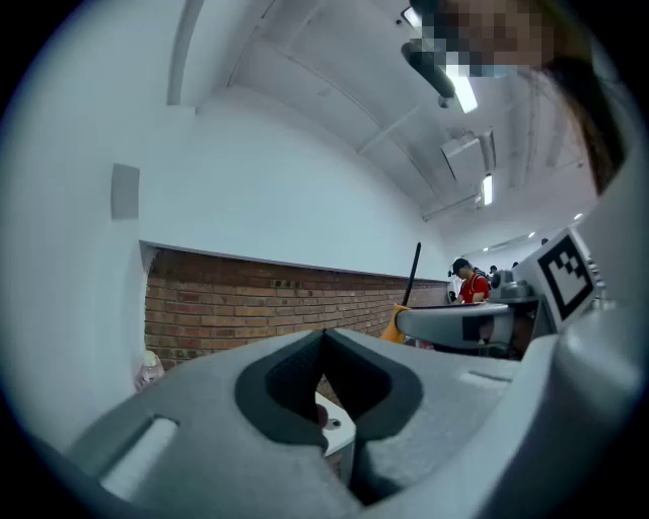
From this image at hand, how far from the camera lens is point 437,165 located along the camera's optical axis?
7.100ft

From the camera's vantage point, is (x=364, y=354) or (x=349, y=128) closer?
(x=364, y=354)

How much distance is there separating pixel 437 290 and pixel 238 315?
12.456ft

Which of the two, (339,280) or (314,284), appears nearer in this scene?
(314,284)

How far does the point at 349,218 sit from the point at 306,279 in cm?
65.4

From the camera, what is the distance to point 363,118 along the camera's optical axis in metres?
1.46

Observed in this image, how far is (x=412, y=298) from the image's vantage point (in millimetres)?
2037

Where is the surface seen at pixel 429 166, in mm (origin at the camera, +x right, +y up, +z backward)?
(1900, 1626, -2215)

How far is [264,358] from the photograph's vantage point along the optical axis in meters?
0.07

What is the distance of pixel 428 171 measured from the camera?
232.3 cm

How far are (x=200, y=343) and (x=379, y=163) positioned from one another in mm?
2895

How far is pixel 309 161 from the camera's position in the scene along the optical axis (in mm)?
1202

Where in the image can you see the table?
(337, 431)

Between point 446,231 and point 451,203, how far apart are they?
43.95 inches

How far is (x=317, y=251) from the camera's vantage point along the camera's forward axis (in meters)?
1.01

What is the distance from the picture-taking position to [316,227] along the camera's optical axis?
1060mm

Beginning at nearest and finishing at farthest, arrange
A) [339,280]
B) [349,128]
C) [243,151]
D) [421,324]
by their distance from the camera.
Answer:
[421,324] → [243,151] → [339,280] → [349,128]

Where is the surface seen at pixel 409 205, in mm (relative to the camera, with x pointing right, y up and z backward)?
(1615, 977, -2621)
